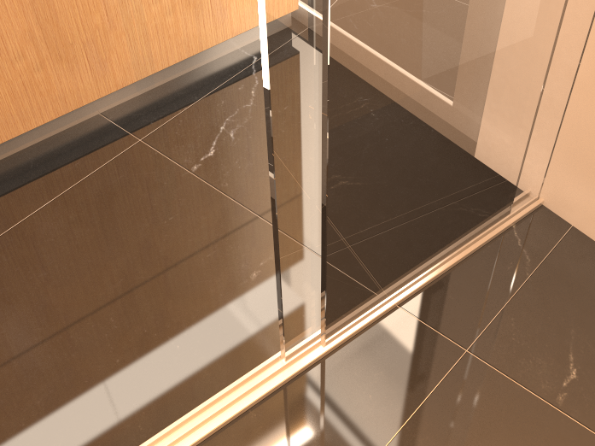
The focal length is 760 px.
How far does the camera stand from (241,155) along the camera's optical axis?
2.58m

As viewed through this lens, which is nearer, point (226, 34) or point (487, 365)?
point (487, 365)

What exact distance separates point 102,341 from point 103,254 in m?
0.32

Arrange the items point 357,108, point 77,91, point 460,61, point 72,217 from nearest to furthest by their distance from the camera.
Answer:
point 357,108 → point 460,61 → point 72,217 → point 77,91

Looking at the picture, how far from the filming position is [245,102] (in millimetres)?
2776

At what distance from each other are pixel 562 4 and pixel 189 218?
1240mm

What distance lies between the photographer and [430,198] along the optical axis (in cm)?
192

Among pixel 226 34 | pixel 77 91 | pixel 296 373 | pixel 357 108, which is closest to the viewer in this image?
pixel 357 108

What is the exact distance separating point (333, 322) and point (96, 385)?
647mm

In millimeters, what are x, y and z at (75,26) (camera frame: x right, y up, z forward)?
(-714, 633, 2414)

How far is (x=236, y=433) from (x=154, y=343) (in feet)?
1.18

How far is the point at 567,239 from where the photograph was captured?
7.55 ft

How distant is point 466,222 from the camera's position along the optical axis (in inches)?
84.5

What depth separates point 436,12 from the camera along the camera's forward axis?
148 cm

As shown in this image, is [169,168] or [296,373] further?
[169,168]

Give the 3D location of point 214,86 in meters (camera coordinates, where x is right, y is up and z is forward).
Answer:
(-0.31, 0.51, 2.84)

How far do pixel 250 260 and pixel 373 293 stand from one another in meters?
0.42

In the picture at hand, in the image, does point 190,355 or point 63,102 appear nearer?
point 190,355

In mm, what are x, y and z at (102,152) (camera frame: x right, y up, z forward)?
(-676, 244, 2608)

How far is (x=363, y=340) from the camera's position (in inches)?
81.6

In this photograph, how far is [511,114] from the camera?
1932mm

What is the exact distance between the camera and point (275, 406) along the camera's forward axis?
194 centimetres

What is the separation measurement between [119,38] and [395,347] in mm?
1386
